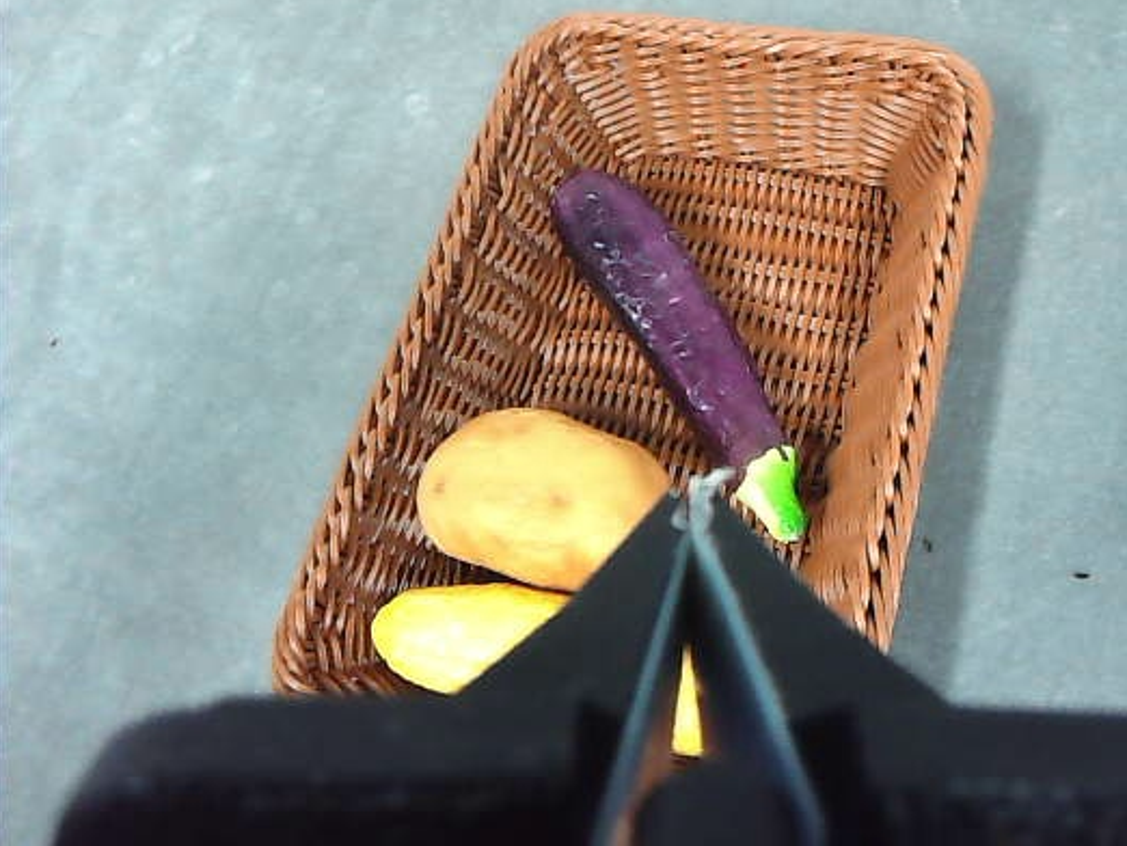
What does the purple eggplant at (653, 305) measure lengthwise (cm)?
close to 15.1 cm
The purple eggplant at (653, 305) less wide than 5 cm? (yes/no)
yes
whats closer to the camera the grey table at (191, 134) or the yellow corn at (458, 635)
Looks like the yellow corn.
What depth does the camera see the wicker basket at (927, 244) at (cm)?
The depth is 33.7 cm.
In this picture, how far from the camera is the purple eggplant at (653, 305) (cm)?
Approximately 35.9 cm.
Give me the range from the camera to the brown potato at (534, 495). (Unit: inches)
The depth is 12.4 in.
